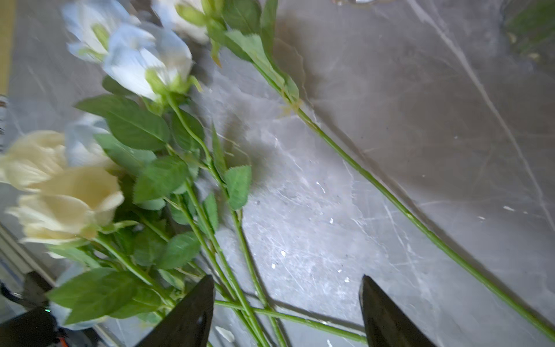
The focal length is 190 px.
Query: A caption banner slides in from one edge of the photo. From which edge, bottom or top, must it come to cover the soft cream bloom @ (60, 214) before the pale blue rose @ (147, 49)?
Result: bottom
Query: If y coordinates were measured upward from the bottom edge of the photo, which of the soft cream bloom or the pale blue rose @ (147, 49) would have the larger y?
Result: the pale blue rose
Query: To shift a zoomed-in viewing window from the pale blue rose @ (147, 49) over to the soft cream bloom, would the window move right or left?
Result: left
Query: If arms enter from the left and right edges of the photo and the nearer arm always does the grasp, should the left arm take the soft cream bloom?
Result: yes
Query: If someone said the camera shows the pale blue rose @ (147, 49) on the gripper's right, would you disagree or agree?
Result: disagree
